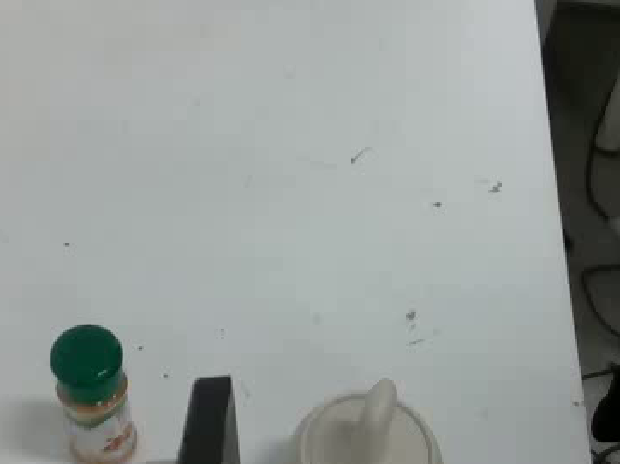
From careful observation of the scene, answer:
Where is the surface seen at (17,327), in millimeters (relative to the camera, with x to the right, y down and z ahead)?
(-183, 60, 646)

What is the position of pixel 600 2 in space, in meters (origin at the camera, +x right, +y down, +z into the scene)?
(0.405, -0.321, 1.476)

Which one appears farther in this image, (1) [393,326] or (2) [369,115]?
(2) [369,115]

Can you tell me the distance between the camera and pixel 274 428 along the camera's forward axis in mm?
613

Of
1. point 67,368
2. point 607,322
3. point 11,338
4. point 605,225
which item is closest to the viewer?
point 67,368

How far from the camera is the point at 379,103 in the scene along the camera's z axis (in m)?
0.794

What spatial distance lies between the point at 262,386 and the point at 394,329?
0.095m

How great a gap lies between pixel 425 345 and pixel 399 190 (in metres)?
0.130

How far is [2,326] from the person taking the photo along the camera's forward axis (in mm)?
645

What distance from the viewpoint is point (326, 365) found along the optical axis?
64.3cm

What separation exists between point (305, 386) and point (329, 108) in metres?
0.244

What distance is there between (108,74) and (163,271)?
0.192 meters

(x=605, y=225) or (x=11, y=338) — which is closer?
(x=11, y=338)

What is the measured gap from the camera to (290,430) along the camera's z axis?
61.2cm

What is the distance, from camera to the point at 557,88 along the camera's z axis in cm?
162.5

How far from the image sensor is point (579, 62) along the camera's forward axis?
1.663 metres

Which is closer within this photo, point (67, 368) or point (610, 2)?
point (67, 368)

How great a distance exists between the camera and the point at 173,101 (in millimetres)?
779

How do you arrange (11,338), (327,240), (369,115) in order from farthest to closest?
(369,115), (327,240), (11,338)

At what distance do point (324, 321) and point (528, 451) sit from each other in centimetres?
14.9

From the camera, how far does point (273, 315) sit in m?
0.665

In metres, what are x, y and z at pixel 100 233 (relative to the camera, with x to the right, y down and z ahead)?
(-0.141, 0.001, 0.697)

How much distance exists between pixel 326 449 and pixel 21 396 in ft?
0.673
